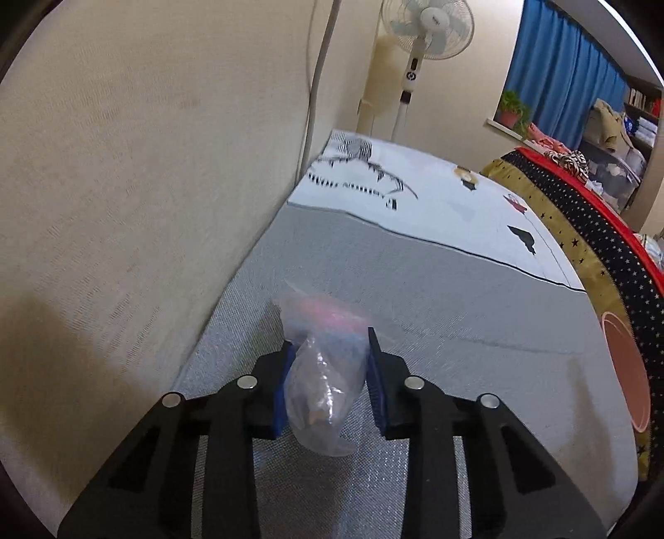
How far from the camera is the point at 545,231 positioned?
37.3 centimetres

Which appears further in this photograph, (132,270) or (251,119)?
(251,119)

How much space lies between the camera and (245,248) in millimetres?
186

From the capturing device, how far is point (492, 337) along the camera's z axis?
17.2cm

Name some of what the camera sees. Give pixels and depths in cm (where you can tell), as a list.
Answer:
- crumpled clear plastic bag [322, 390]
- wall [125, 187]: 6.0 cm
- grey tablecloth [436, 315]: 17.9 cm

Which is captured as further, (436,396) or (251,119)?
(251,119)

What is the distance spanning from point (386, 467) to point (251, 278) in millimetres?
141

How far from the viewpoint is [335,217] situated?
24.4cm

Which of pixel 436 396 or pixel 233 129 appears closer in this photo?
pixel 436 396

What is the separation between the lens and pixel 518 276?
24.5 centimetres

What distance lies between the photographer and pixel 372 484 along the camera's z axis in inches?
3.53

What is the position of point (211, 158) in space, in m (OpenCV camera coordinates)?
(-0.061, -0.057, 0.109)

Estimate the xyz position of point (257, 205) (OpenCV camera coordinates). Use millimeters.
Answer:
(-62, -53, 196)

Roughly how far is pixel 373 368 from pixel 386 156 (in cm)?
42.1

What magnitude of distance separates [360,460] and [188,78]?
185mm

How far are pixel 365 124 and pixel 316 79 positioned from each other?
128.9 centimetres

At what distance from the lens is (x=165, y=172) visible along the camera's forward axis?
7.9cm

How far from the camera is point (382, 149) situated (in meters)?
0.446
